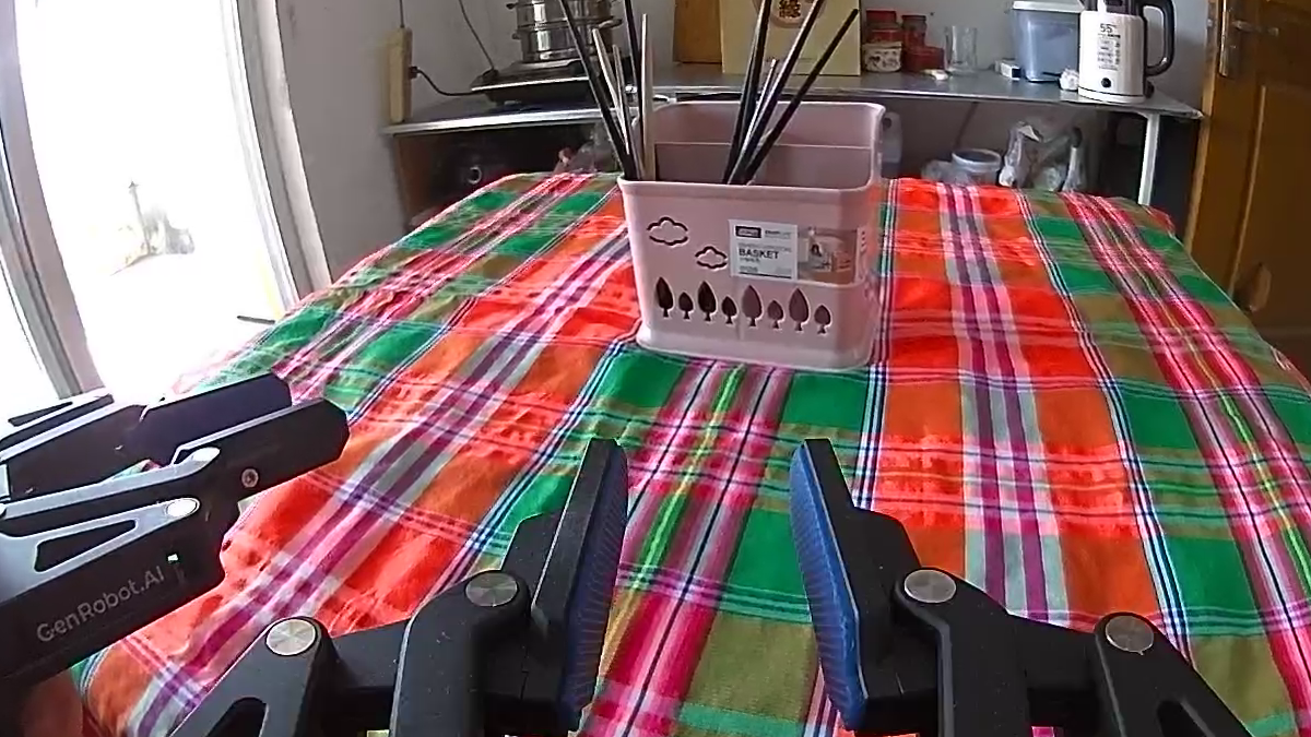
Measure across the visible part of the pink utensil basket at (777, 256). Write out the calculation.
Real span ≈ 14.4 cm
Edges: (628, 230), (876, 237)
Apparent span = sqrt((876 - 628)^2 + (237 - 230)^2) = 248 px
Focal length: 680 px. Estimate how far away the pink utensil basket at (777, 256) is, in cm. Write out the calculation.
Depth = focal length * real span / apparent span = 680 * 14.4 / 248 = 39.5 cm
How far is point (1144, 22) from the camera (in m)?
1.024
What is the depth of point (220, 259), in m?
2.103
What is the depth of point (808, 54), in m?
1.413
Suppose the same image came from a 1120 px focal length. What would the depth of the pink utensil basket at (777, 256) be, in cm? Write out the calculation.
Depth = focal length * real span / apparent span = 1120 * 14.4 / 248 = 65.0 cm
